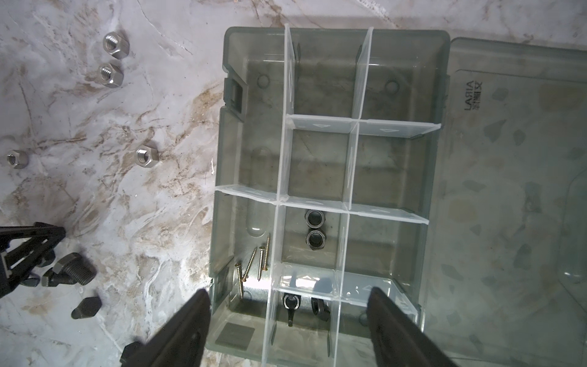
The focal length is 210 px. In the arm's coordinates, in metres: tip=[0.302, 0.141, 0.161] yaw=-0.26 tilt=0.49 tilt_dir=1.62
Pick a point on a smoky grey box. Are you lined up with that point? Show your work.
Smoky grey box: at (440, 95)
Where the gripper would land: (307, 229)
Gap right in the image ≈ 0.118 m
Gap up in the image ≈ 0.120 m
Image right, in the arm's axes = (cos(yaw), sin(yaw)) = (cos(-0.26), sin(-0.26)) = (0.966, -0.257)
Image up, in the arm's axes = (-sin(yaw), cos(yaw)) = (0.257, 0.966)
Move = gap right × image right + gap up × image up = 0.118 × (0.966, -0.257) + 0.120 × (0.257, 0.966) = (0.145, 0.086) m
New position = tip + move = (0.302, 0.141) + (0.145, 0.086) = (0.447, 0.227) m
Distance to move = √(0.145² + 0.086²) = 0.169 m
Lined up (within 0.02 m)? 0.169 ≥ 0.02, so no
